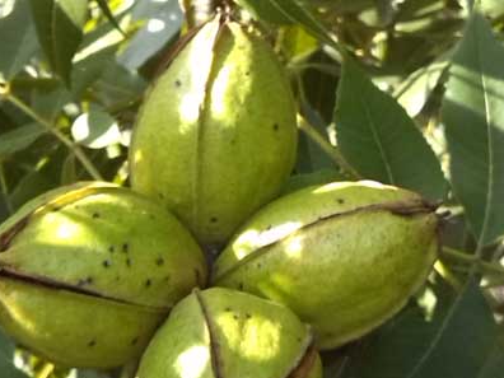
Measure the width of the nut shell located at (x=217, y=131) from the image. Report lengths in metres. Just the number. 0.033
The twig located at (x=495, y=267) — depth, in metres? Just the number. 0.402
